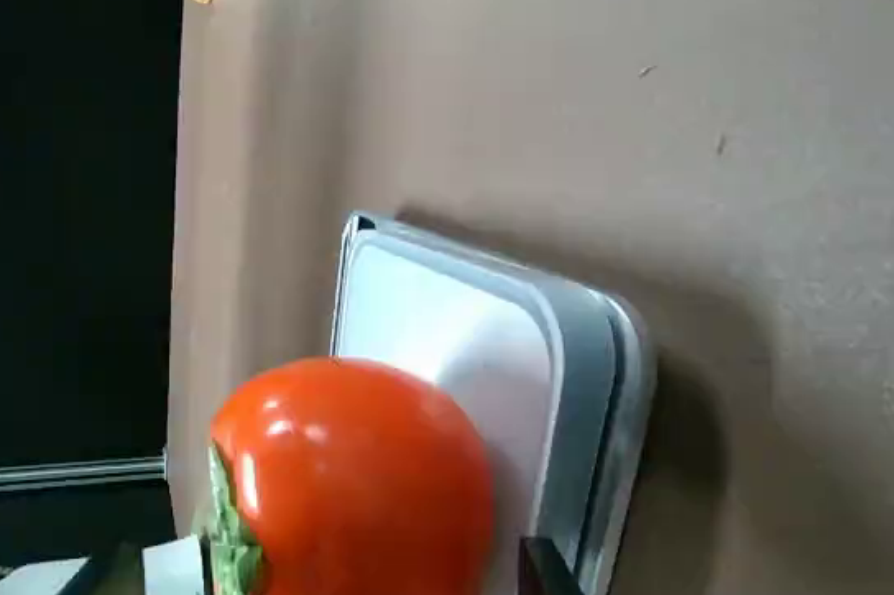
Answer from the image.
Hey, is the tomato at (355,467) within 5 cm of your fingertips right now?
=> Yes.
